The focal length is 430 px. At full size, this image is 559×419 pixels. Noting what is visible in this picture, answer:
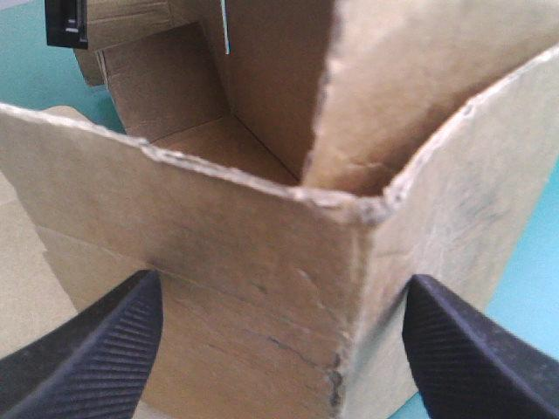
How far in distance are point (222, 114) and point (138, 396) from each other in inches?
13.10

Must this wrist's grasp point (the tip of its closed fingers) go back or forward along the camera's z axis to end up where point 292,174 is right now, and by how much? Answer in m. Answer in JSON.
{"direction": "forward", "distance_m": 0.233}

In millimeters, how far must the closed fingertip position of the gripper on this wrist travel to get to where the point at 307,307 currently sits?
20

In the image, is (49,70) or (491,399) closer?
(491,399)

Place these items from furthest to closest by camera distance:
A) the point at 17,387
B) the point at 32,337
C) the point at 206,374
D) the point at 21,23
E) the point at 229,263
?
the point at 21,23, the point at 32,337, the point at 206,374, the point at 229,263, the point at 17,387

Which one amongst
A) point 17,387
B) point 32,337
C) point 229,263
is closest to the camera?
point 17,387

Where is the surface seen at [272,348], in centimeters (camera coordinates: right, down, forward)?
(-0.2, 4.5, 12.2)

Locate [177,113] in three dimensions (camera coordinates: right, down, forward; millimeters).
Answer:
(-91, -68, 390)

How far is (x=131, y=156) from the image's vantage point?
9.8 cm

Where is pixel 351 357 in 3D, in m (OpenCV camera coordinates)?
(0.019, 0.043, 0.110)

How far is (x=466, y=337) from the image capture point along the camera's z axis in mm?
87

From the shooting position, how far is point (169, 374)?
0.576ft

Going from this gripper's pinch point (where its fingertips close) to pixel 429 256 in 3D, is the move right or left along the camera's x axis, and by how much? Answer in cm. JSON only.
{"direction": "right", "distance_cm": 4.1}

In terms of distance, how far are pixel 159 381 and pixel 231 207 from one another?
12.9 centimetres

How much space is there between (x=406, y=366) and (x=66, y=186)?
142 mm

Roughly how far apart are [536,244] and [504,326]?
2.71 inches

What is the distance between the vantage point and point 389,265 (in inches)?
3.90

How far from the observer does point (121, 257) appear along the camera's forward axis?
13.1 cm

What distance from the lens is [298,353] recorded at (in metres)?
0.117

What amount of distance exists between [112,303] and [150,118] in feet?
1.002

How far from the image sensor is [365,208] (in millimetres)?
81

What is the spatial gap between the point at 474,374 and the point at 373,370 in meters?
0.056

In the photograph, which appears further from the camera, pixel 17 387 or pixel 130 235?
pixel 130 235

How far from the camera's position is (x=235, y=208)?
93 millimetres

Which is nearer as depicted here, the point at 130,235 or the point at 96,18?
the point at 130,235

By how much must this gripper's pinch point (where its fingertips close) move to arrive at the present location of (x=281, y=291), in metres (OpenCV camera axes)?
(-0.001, -0.008, -0.018)

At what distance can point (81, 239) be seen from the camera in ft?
0.443
